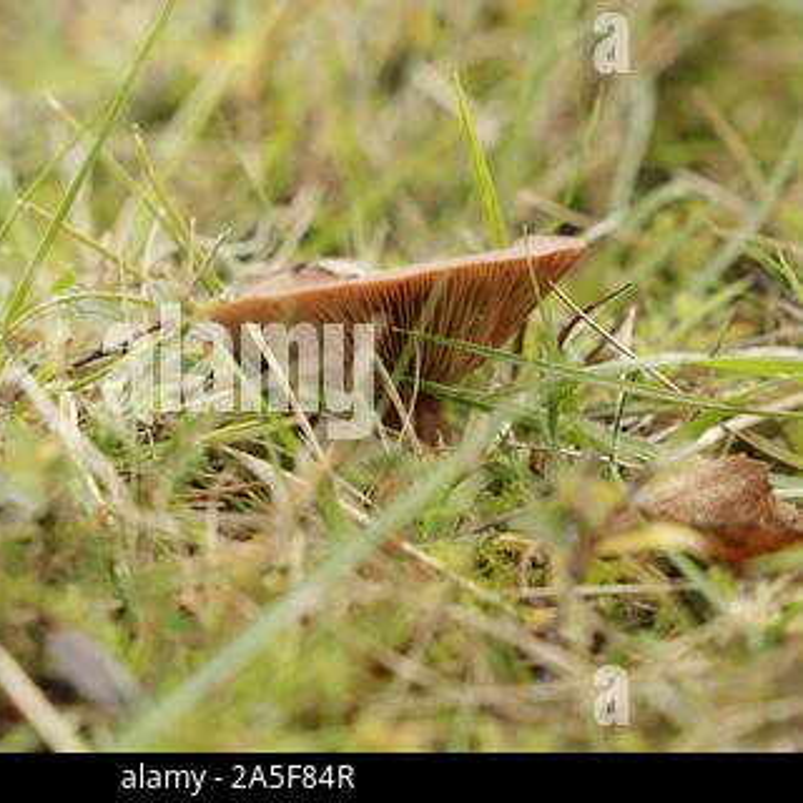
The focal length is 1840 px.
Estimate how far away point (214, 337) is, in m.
0.349
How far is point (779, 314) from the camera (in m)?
0.414
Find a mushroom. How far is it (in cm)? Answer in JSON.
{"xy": [415, 307], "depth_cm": 34.9}
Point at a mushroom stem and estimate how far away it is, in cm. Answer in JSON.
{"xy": [425, 420], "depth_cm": 37.5}
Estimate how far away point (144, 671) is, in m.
0.306
